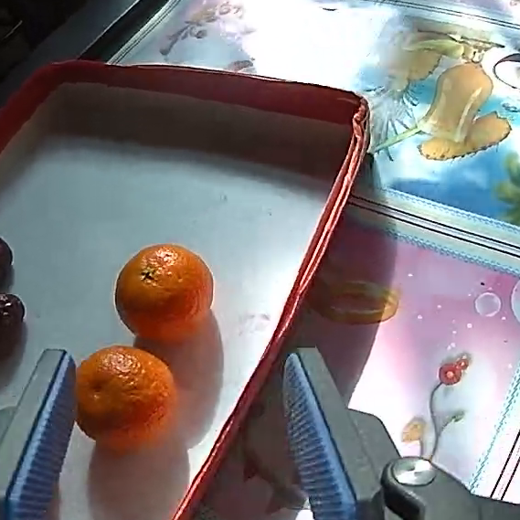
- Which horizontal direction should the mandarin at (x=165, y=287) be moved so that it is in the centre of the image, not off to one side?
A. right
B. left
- A.
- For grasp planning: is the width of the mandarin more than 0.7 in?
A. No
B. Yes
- B.
